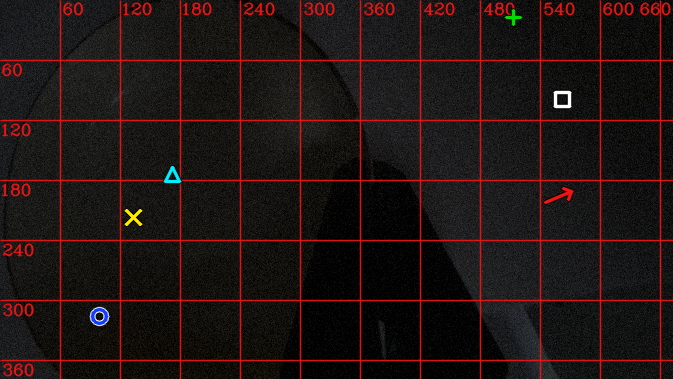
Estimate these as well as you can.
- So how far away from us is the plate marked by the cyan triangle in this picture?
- Roughly 0.170 meters from the viewpoint.
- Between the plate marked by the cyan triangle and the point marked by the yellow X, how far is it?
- Around 0.025 meters.
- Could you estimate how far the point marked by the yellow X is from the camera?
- Around 0.172 meters.
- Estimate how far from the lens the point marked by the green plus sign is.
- 0.167 meters.
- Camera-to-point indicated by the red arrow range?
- The point indicated by the red arrow sits about 0.150 meters away.
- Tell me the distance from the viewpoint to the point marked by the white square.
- 0.157 meters.
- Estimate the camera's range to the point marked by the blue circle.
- 0.160 meters.
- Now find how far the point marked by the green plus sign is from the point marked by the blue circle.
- Estimated: 0.211 meters.
